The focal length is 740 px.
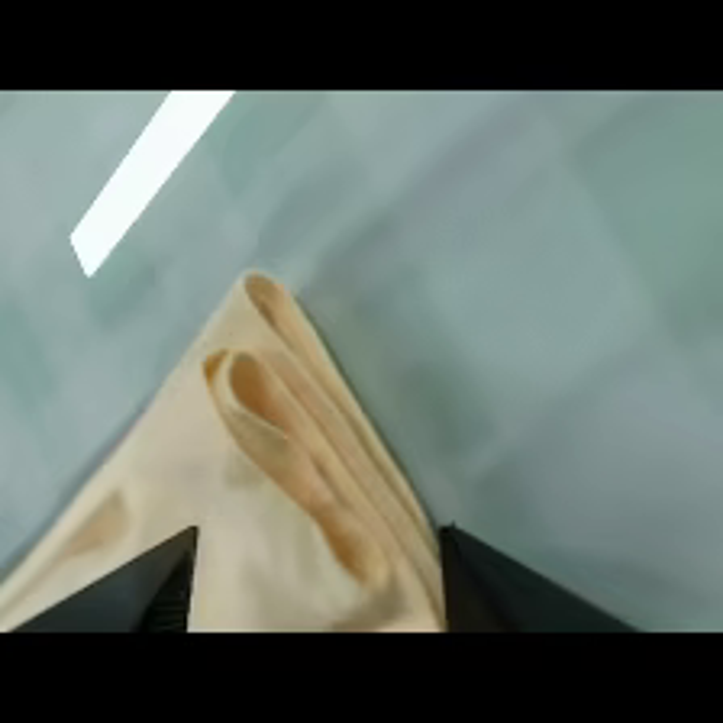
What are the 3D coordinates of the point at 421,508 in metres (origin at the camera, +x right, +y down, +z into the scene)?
(0.025, 0.025, 0.173)

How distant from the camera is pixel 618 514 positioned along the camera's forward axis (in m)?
0.14

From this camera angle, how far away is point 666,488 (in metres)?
0.13

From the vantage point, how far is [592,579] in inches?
5.79

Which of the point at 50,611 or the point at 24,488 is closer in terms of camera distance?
the point at 50,611

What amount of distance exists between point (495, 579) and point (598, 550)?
0.078 feet

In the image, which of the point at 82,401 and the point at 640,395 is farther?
the point at 82,401

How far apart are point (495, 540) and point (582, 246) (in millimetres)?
65

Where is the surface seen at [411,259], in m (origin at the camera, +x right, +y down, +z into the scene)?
(0.021, -0.031, 0.159)

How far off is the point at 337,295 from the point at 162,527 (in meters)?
0.10

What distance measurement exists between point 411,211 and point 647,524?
0.254 ft

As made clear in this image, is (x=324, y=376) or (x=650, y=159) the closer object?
(x=650, y=159)

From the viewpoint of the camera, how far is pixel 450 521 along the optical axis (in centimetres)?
16.8

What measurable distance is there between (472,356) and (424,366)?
0.040ft

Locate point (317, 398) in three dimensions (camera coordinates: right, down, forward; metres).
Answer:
(0.001, -0.001, 0.178)

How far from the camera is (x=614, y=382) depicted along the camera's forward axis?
0.14m

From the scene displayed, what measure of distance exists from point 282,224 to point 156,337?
0.06 metres

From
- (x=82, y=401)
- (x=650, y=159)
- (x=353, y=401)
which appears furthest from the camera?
(x=82, y=401)

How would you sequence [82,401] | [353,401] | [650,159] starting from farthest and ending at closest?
[82,401]
[353,401]
[650,159]

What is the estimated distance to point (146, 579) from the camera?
15.6cm

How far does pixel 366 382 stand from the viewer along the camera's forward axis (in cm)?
17.5

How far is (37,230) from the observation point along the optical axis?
0.25 m

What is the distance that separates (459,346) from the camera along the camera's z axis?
0.16 metres
